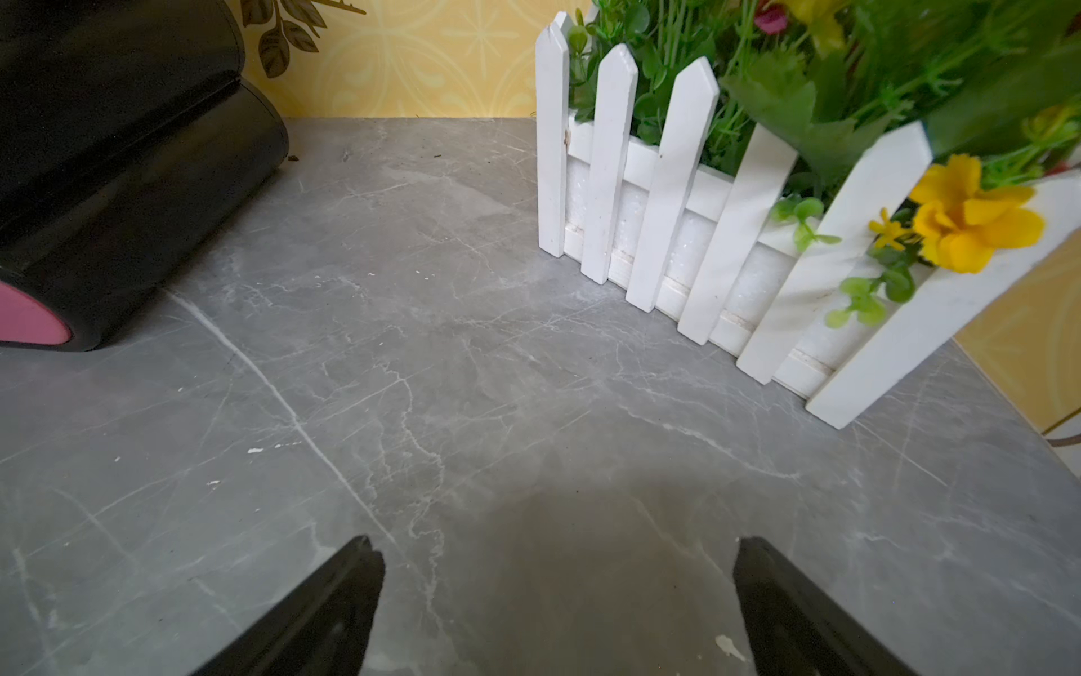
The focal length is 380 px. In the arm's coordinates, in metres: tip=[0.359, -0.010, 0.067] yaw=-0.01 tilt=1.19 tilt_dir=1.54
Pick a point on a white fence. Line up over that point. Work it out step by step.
White fence: at (666, 226)
Going straight down, the gripper lands at: (547, 604)
Gap right in the image ≈ 0.056 m
Gap up in the image ≈ 0.142 m
Image right, in the arm's axes = (cos(yaw), sin(yaw)) = (cos(-0.01), sin(-0.01)) = (1.000, -0.010)
Image up, in the arm's axes = (-sin(yaw), cos(yaw)) = (0.010, 1.000)
Move = gap right * image right + gap up * image up = 0.056 * (1.000, -0.010) + 0.142 * (0.010, 1.000) = (0.057, 0.141) m
New position = tip + move = (0.359, -0.010) + (0.057, 0.141) = (0.416, 0.131) m
Length of the move = sqrt(0.057^2 + 0.141^2) = 0.152 m
Lined up already (within 0.02 m)? 0.152 >= 0.02, so no
